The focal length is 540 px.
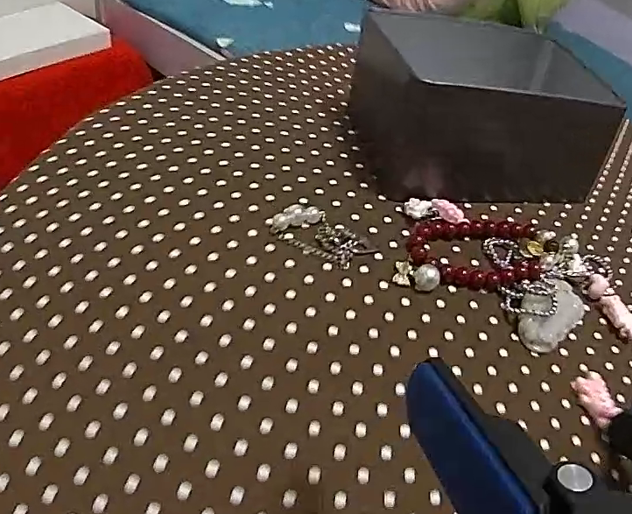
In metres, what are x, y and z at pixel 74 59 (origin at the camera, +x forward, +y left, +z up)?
(1.055, 0.527, 0.442)

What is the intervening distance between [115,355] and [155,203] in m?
0.087

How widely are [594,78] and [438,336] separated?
19.5 centimetres

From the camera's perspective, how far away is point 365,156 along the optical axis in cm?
30.0

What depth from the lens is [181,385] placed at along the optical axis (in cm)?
17.8

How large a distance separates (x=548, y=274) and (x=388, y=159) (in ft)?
0.322

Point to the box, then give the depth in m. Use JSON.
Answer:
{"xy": [481, 113], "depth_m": 0.243}

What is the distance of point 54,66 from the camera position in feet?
3.362

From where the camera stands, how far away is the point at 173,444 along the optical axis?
16.2cm

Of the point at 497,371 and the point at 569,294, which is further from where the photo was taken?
the point at 569,294

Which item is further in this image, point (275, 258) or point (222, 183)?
point (222, 183)

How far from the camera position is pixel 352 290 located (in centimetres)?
22.6

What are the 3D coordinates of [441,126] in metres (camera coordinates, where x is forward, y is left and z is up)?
(0.245, -0.061, 0.060)

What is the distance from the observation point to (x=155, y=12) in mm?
1156

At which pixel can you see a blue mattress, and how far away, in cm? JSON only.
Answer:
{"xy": [245, 8], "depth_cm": 117.7}

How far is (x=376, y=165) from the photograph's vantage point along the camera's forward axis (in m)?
0.286

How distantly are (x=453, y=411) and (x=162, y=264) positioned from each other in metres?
0.150

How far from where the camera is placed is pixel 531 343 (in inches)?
8.52

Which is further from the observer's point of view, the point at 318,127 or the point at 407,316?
the point at 318,127
